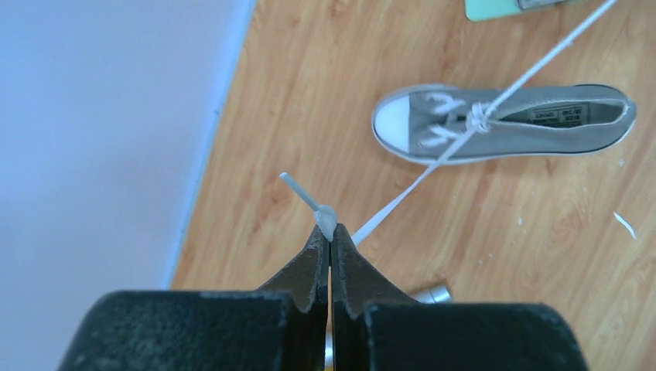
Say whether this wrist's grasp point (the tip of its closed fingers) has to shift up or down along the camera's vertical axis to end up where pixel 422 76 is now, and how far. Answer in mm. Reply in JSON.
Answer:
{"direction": "up", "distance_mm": 173}

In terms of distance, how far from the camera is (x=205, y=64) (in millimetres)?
537

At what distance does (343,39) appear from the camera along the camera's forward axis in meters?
0.51

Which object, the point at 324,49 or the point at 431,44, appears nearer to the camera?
the point at 431,44

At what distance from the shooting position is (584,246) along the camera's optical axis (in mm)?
392

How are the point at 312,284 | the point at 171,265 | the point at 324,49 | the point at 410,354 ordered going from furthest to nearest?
the point at 171,265, the point at 324,49, the point at 312,284, the point at 410,354

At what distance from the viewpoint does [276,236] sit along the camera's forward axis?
53.9cm

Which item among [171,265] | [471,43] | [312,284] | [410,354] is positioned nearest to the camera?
[410,354]

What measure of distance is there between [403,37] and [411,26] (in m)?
0.02

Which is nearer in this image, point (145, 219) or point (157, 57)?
point (157, 57)

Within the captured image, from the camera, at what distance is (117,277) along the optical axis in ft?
1.73

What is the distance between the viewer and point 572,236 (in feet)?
1.30

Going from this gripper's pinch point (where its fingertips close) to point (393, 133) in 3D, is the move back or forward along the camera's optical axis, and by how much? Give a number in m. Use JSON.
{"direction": "forward", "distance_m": 0.305}

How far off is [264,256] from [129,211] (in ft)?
0.71

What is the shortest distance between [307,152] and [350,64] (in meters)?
0.15

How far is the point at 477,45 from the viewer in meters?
0.44

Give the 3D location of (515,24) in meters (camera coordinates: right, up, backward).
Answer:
(0.232, 0.210, -0.423)

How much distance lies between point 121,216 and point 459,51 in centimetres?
54.0

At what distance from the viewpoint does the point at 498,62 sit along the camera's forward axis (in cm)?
42.9

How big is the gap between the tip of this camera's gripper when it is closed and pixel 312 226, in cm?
37.2

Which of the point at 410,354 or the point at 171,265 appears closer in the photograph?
the point at 410,354

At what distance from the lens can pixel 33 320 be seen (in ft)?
1.43

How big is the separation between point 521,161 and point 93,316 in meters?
0.47

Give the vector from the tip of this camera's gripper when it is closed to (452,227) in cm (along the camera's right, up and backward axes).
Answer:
(15.9, -3.4, -29.6)

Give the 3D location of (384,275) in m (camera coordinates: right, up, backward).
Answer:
(0.072, -0.123, -0.476)

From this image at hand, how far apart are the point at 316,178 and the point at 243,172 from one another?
135 mm

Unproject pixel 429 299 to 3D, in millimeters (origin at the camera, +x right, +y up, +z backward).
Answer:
(122, -141, -426)
